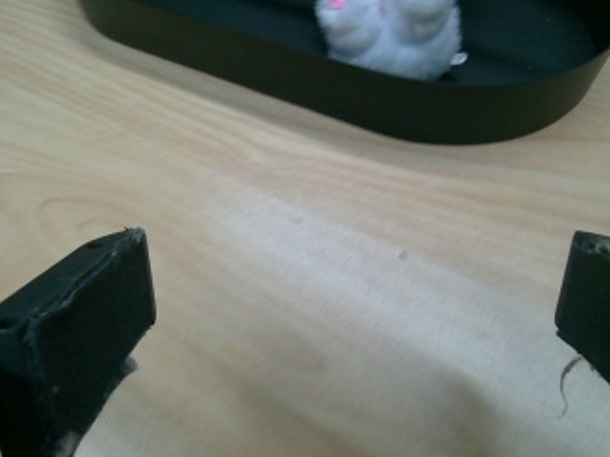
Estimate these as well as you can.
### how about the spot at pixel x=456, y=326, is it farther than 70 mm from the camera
Yes

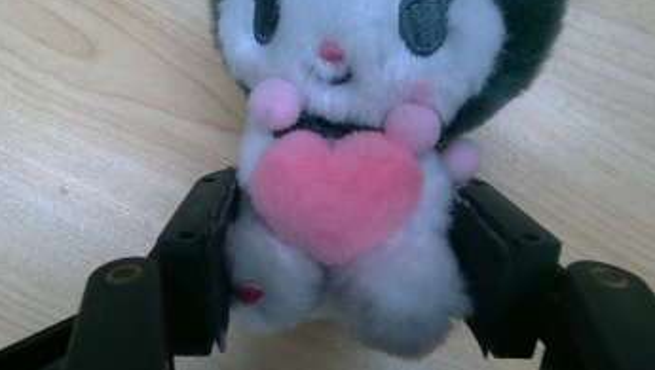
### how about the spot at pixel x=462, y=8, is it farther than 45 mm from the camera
Yes

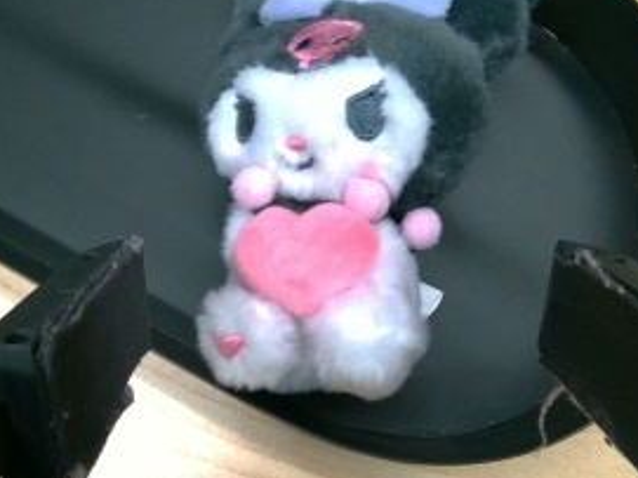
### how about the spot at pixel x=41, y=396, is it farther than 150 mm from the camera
No

